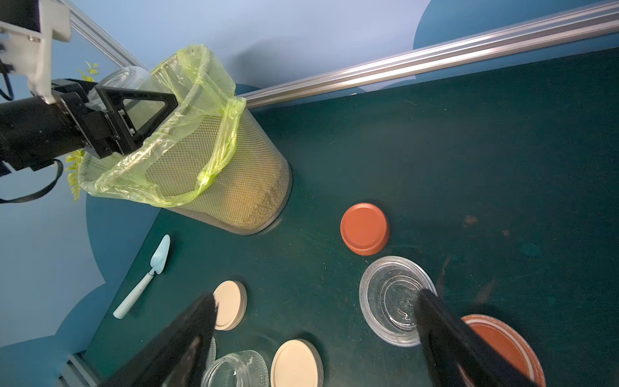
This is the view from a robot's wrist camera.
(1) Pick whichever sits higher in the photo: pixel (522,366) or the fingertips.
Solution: The fingertips.
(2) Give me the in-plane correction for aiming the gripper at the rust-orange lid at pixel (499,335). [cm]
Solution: Right: 22.2 cm, down: 17.7 cm.
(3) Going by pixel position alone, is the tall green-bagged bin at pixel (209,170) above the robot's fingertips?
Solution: Yes.
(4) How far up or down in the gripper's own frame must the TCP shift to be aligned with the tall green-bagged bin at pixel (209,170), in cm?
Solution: Down: 3.8 cm.
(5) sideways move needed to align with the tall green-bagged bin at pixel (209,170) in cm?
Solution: Left: 14.8 cm.
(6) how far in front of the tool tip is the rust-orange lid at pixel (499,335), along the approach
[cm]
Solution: 9.3 cm.
